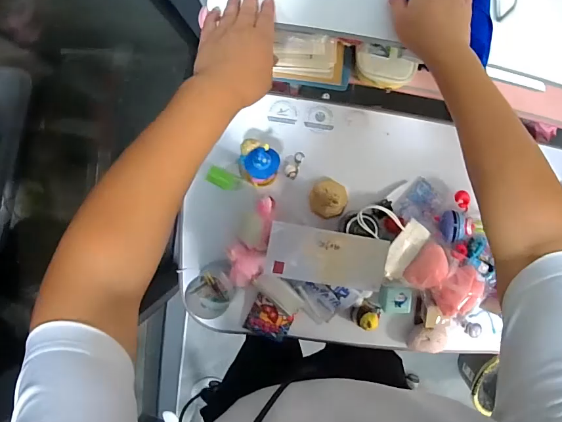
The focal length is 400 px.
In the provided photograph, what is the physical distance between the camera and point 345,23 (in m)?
0.501

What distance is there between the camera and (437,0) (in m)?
0.418

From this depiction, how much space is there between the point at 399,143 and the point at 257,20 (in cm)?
37.6

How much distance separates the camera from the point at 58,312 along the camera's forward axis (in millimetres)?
268

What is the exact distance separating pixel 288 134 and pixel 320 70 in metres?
0.140

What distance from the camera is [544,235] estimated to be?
0.305 m

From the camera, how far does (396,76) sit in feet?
2.120

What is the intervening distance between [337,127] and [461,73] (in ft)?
1.203

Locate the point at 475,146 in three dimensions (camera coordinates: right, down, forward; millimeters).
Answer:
(194, -60, 365)

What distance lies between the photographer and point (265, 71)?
1.436 ft

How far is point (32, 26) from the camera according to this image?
862 mm

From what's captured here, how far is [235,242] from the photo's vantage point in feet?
2.243

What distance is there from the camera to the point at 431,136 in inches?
27.83

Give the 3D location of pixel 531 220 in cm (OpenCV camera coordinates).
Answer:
(22.4, 1.5, 31.2)

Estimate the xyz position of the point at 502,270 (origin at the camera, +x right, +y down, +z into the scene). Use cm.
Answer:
(21.1, 6.2, 34.4)

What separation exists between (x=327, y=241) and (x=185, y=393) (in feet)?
3.735
